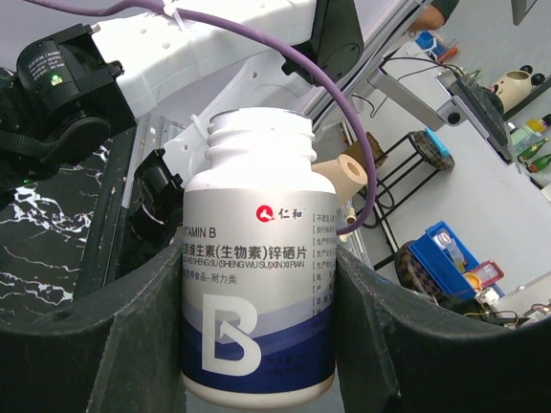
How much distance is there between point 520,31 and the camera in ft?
9.075

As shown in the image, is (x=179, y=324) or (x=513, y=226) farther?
(x=513, y=226)

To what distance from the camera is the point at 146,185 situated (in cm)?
47.5

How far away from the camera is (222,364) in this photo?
101mm

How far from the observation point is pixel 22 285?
0.420 m

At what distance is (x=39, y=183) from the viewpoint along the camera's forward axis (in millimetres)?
511

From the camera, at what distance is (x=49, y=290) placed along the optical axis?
43.5 cm

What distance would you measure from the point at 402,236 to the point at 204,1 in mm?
2606

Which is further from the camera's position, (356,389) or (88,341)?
(356,389)

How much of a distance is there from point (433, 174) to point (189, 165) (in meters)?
2.458

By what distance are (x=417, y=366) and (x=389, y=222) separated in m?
2.862

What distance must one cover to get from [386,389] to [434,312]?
0.019 meters

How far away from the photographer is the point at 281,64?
15.24 inches

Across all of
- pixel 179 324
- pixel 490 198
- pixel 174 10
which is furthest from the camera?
pixel 490 198

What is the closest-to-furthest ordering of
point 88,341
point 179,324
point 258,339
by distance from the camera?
point 88,341 → point 258,339 → point 179,324

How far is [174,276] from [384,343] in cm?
6.5

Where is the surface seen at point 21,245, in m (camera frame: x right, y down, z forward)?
(-0.312, 0.048, 0.446)

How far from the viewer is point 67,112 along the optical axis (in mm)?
265

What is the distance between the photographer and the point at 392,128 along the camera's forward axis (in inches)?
117.83

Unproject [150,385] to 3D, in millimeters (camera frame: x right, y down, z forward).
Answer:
(-31, 45, 93)

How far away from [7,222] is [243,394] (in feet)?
1.577

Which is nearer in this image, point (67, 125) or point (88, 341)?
point (88, 341)

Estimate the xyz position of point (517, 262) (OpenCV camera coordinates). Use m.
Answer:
(1.287, 0.298, 2.019)
